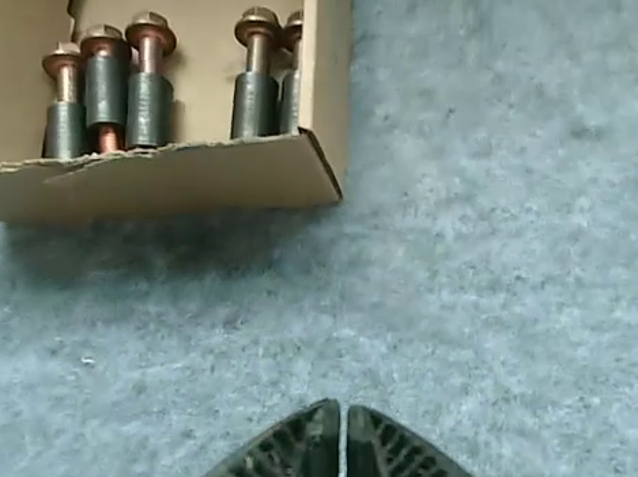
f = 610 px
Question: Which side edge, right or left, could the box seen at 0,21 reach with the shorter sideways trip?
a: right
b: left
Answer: b

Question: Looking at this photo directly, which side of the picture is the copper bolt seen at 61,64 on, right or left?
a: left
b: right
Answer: a

